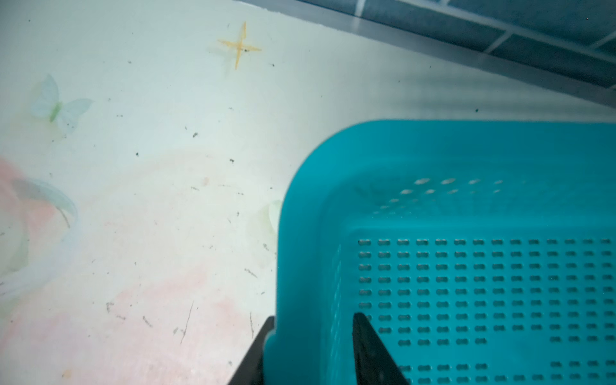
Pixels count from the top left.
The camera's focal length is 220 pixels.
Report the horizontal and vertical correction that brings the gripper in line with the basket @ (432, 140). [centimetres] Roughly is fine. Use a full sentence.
Along its own axes, the gripper should go toward the basket @ (432, 140) by 4 centimeters right and 7 centimeters up.
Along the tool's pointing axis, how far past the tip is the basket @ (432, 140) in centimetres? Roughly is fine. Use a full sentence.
Counting only the direction the gripper points, the basket @ (432, 140) is ahead of the jaw tips by 1 centimeter.
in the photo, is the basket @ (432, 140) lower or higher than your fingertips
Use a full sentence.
The basket @ (432, 140) is higher in the photo.
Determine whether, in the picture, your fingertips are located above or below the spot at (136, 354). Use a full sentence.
The fingertips appear above the spot at (136, 354) in the picture.
